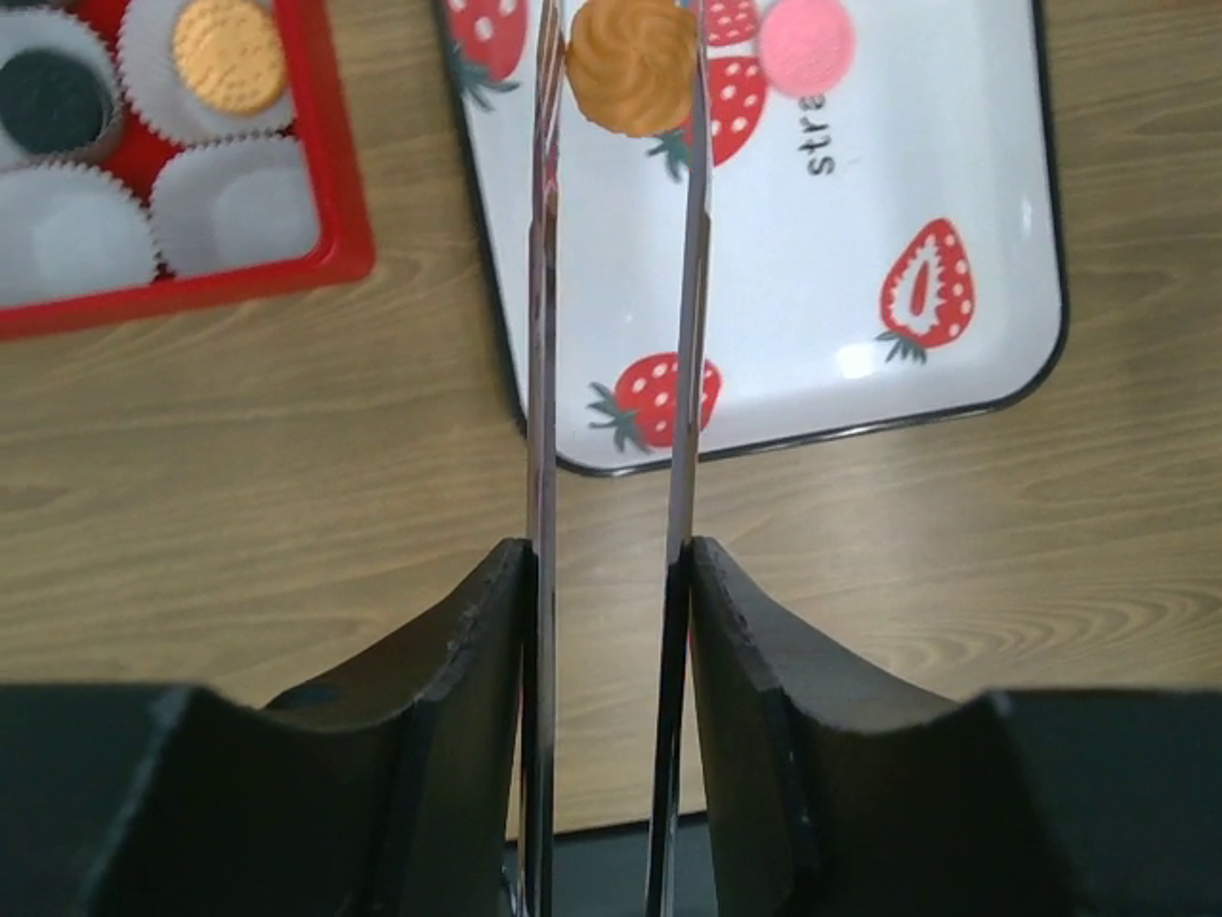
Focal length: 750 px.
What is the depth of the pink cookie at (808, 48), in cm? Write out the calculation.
True size ≈ 4.4 cm
Edges: (758, 48), (854, 48)
Size in pixels = 854 − 758 = 96 px
Depth = focal length × true size ÷ size in pixels = 750 × 4.4 ÷ 96 = 34.4 cm
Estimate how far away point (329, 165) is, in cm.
29.8
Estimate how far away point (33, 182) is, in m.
0.32
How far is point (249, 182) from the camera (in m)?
0.34
